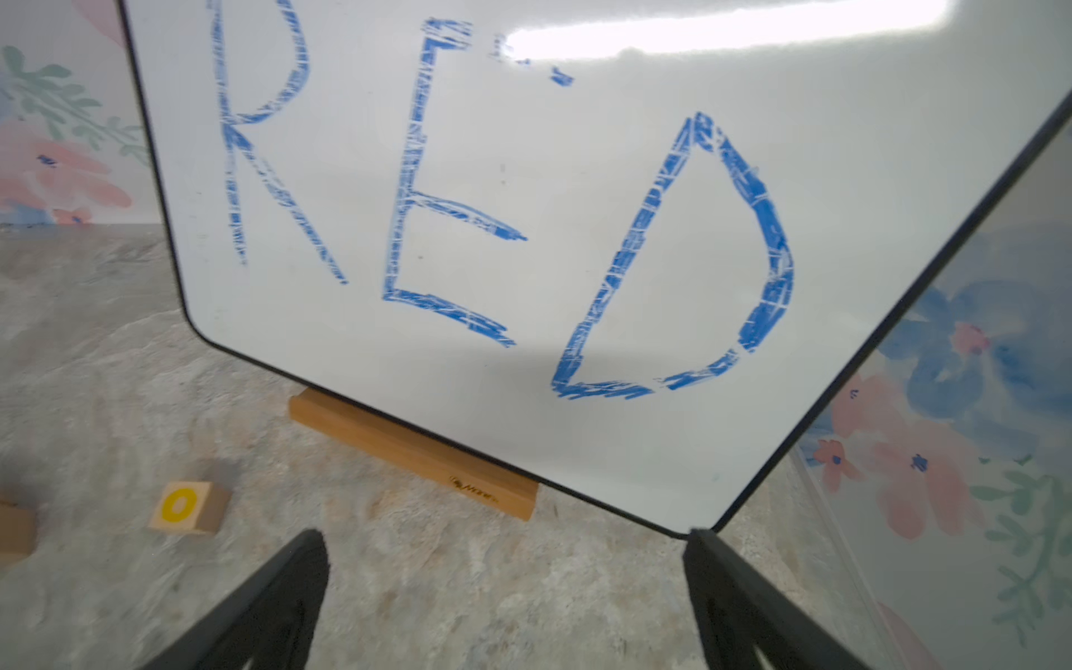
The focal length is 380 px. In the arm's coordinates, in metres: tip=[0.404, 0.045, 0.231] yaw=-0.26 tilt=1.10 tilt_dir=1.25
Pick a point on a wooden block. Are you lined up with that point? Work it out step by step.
Wooden block: at (497, 487)
Spot straight below the gripper: (479, 603)
Error right in the image ≈ 0.006 m
Error up in the image ≈ 0.059 m
Image right, in the arm's axes = (cos(yaw), sin(yaw)) = (cos(-0.26), sin(-0.26)) = (0.966, -0.257)
Image up, in the arm's axes = (-sin(yaw), cos(yaw)) = (0.257, 0.966)
Move = error right × image right + error up × image up = 0.006 × (0.966, -0.257) + 0.059 × (0.257, 0.966) = (0.021, 0.055) m
Target = tip + move = (0.404, 0.045) + (0.021, 0.055) = (0.425, 0.100) m
Distance to move = √(0.021² + 0.055²) = 0.059 m
Lined up (within 0.02 m)? 0.059 ≥ 0.02, so no
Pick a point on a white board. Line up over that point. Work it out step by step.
White board: at (415, 173)
Spot straight below the gripper: (479, 603)
Error right in the image ≈ -0.053 m
Error up in the image ≈ 0.167 m
Image right, in the arm's axes = (cos(yaw), sin(yaw)) = (cos(-0.26), sin(-0.26)) = (0.966, -0.257)
Image up, in the arm's axes = (-sin(yaw), cos(yaw)) = (0.257, 0.966)
Move = error right × image right + error up × image up = -0.053 × (0.966, -0.257) + 0.167 × (0.257, 0.966) = (-0.008, 0.175) m
Target = tip + move = (0.404, 0.045) + (-0.008, 0.175) = (0.396, 0.220) m
Distance to move = √((-0.008)² + 0.175²) = 0.175 m
Already lined up (within 0.02 m)? 0.175 ≥ 0.02, so no
